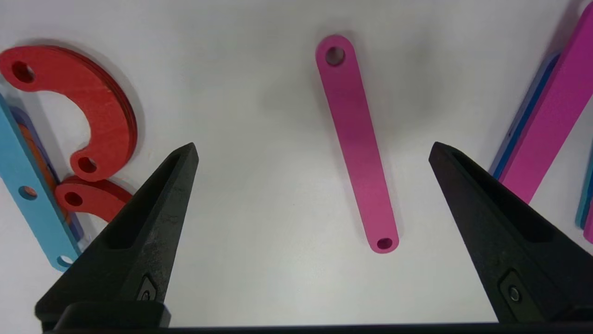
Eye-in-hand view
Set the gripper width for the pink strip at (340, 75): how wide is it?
approximately 2 cm
